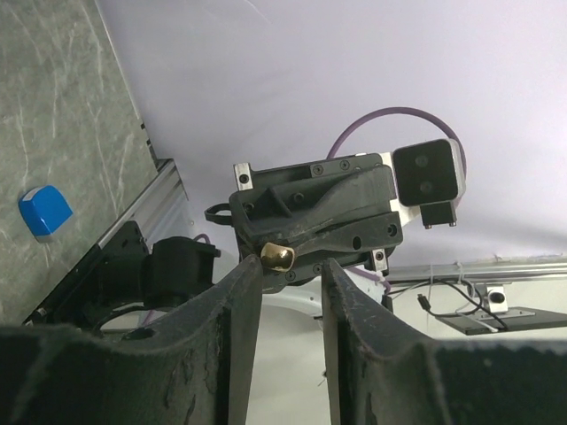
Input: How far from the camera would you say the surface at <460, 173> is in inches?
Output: Around 9.8 inches.
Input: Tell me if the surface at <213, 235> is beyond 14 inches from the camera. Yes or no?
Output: Yes.
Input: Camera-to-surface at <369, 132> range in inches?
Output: Around 26.0 inches.
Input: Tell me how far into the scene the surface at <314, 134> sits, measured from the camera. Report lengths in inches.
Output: Around 26.6 inches.
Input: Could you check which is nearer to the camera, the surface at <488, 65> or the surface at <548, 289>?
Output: The surface at <488, 65>.
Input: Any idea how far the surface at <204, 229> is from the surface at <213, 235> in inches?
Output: Around 0.9 inches.
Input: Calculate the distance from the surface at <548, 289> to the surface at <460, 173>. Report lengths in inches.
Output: Around 27.6 inches.
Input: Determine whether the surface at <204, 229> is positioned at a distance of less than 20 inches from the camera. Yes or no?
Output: No.
